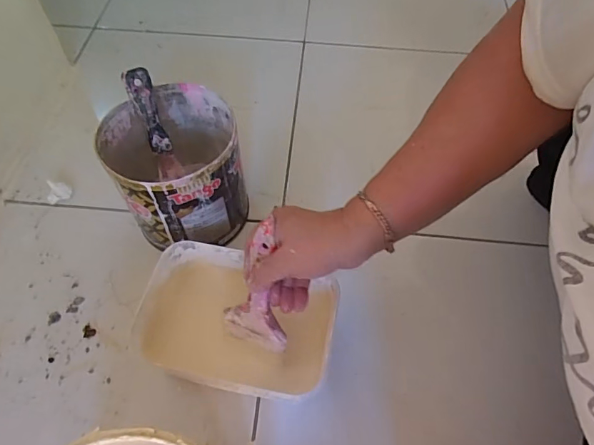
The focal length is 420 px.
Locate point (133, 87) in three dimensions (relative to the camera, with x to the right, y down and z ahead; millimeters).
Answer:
(-179, -149, 467)

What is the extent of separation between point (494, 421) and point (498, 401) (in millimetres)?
24

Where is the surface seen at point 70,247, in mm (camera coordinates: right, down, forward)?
(-296, 33, 554)

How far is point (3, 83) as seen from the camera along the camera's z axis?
607 mm

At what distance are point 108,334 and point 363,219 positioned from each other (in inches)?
13.28

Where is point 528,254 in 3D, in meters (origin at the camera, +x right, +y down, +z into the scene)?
(0.308, 0.042, 0.565)

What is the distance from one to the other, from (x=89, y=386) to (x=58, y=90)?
488 mm

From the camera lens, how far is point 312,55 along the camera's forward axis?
0.747m

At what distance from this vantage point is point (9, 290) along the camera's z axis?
0.519 m

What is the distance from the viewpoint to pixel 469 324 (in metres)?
0.533

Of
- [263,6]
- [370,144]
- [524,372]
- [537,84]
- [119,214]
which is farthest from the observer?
[263,6]

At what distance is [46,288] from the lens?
1.713 ft

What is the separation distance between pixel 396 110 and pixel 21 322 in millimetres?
609

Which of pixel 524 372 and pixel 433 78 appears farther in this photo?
pixel 433 78

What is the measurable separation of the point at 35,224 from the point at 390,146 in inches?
20.94

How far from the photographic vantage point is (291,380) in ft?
1.489

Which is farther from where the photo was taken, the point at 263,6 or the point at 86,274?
the point at 263,6

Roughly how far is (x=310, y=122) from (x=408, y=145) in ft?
1.207

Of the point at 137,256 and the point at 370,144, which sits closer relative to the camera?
the point at 137,256

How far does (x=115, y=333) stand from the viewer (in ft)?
1.620

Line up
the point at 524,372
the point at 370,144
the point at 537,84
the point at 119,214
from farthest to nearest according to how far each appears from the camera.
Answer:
the point at 370,144
the point at 119,214
the point at 524,372
the point at 537,84

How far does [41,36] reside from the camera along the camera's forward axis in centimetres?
64.3

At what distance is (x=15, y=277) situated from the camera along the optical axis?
1.733ft
